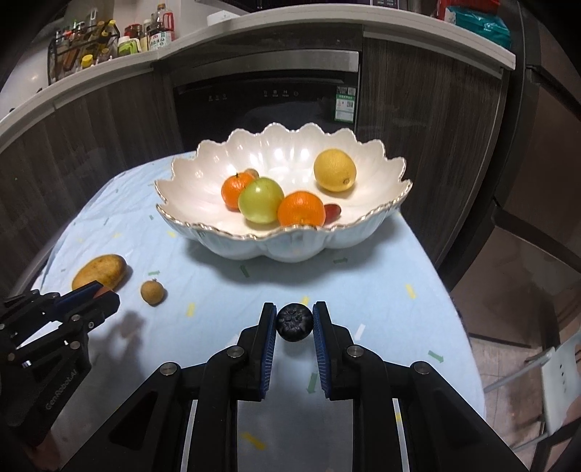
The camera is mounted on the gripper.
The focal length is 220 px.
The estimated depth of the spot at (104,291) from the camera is 13 cm.
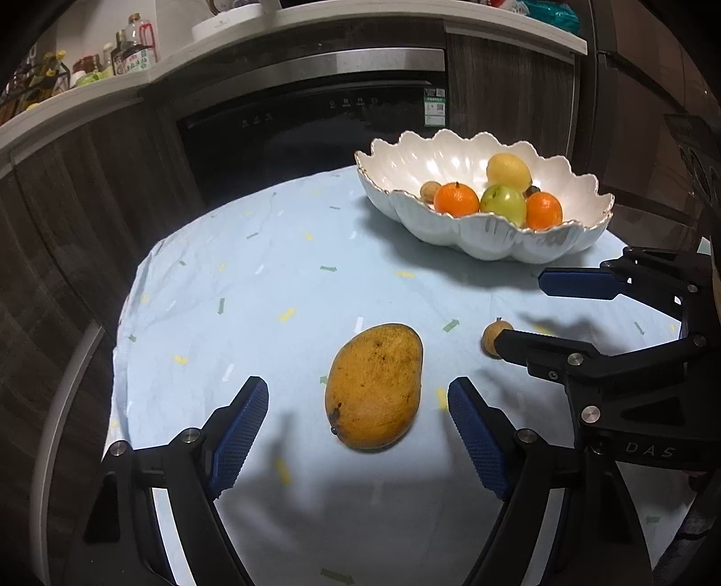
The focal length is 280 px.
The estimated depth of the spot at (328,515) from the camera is 11 cm.
